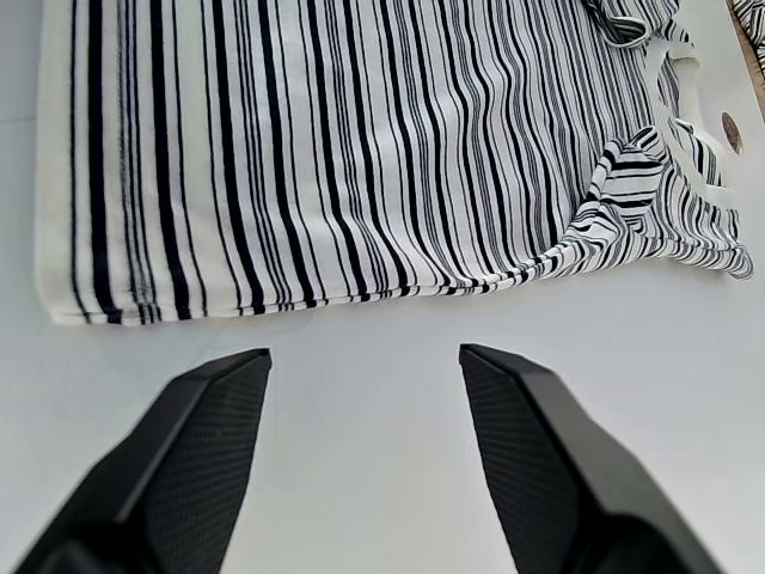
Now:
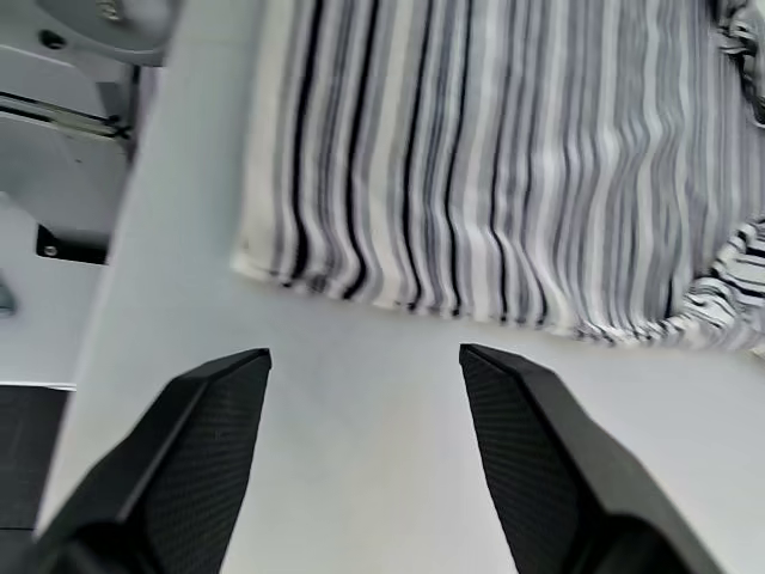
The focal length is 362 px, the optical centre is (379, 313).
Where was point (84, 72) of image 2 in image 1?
out of view
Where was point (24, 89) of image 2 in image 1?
out of view
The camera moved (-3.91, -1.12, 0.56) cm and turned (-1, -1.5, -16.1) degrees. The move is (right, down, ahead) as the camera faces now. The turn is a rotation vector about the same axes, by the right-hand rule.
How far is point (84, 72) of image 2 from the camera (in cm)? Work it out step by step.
Same point in image 1: out of view, so can't triangulate
Estimated depth: about 17.2 cm
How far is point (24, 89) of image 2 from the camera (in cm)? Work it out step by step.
Same point in image 1: out of view, so can't triangulate
Estimated depth: about 17.8 cm
